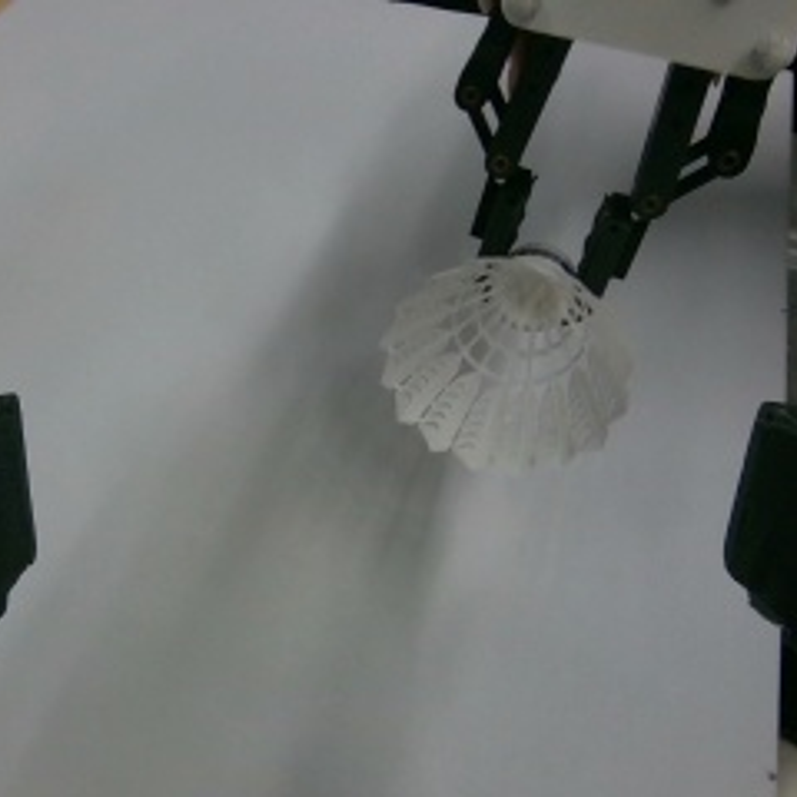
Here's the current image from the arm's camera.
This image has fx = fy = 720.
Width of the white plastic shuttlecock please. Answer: roughly 0.069 m
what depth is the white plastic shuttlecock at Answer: roughly 0.228 m
